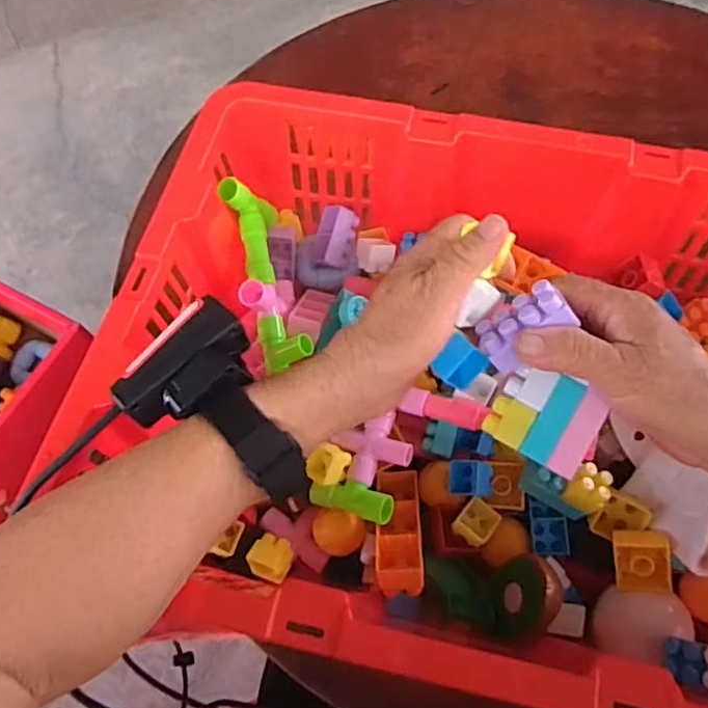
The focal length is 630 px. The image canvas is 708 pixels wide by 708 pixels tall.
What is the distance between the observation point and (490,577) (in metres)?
0.428

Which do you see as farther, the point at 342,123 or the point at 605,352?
the point at 342,123

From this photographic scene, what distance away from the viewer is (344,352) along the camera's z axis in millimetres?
309

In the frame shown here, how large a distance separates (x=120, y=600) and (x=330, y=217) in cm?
33.1

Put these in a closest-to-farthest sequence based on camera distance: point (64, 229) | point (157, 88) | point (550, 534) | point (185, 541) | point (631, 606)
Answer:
point (185, 541), point (631, 606), point (550, 534), point (64, 229), point (157, 88)

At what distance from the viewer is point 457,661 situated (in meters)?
0.291

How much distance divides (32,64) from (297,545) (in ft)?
4.568

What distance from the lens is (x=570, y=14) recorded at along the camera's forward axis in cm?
72.4

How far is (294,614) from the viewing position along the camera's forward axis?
30.5 cm

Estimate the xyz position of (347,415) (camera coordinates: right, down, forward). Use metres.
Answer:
(-0.003, 0.031, 0.314)

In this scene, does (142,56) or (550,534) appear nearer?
(550,534)

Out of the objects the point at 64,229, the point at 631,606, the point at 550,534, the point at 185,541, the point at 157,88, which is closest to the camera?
the point at 185,541

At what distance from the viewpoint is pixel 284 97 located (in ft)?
1.480

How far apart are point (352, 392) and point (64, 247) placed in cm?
108.3

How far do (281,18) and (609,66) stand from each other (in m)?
1.035

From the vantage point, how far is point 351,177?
0.492 m

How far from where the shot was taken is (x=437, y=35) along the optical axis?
2.328 feet

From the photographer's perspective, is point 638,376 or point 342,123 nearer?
point 638,376

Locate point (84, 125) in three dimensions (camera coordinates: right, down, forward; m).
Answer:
(-0.570, -0.484, 1.350)

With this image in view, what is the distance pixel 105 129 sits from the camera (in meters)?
1.340

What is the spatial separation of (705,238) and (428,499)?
0.276 m

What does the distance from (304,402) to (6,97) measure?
142.6 cm

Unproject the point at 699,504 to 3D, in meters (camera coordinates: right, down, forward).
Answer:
(0.215, 0.093, 0.390)
